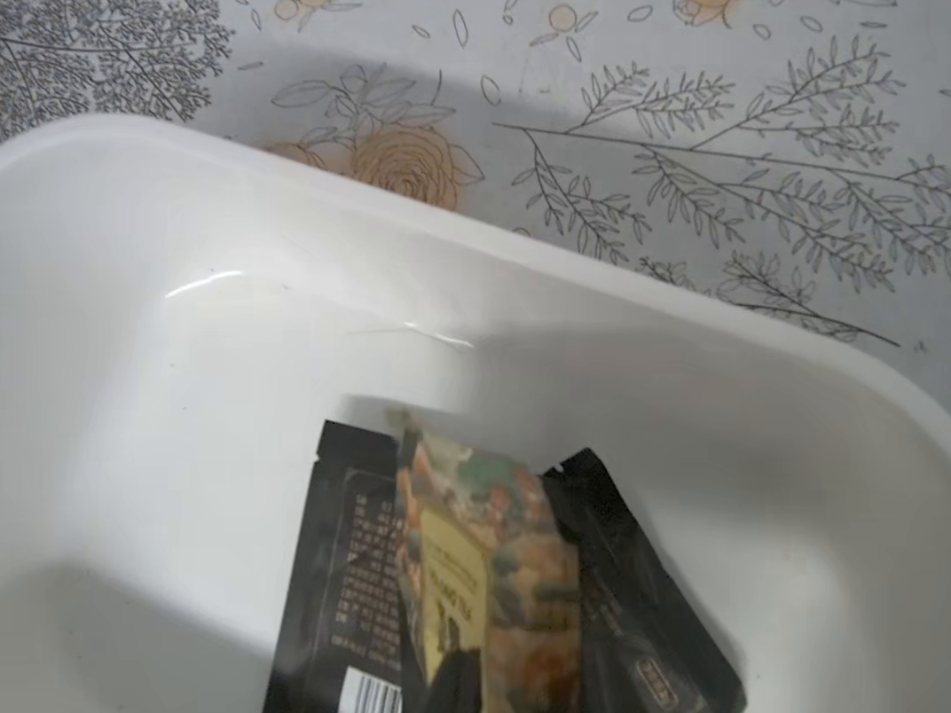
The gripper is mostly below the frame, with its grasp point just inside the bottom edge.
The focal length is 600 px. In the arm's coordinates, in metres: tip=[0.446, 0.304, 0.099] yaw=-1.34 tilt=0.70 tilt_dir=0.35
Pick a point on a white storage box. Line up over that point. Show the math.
White storage box: pixel (2, 630)
Spot straight below the gripper: (533, 680)
Gap right in the picture ≈ -0.152 m
Gap up in the picture ≈ -0.009 m (measured in the arm's xy plane; from this camera angle, the point appears above the landing spot)
Picture right, in the arm's axes = (cos(yaw), sin(yaw)) = (cos(-1.34), sin(-1.34)) = (0.229, -0.973)
Picture up, in the arm's axes = (-sin(yaw), cos(yaw)) = (0.973, 0.229)
Move = gap right × picture right + gap up × picture up = -0.152 × (0.229, -0.973) + (-0.009) × (0.973, 0.229) = (-0.044, 0.146) m
Target = tip + move = (0.446, 0.304) + (-0.044, 0.146) = (0.402, 0.450) m
Length of the move = √((-0.044)² + 0.146²) = 0.152 m
Lined up before moving (within 0.02 m)? 0.152 ≥ 0.02, so no
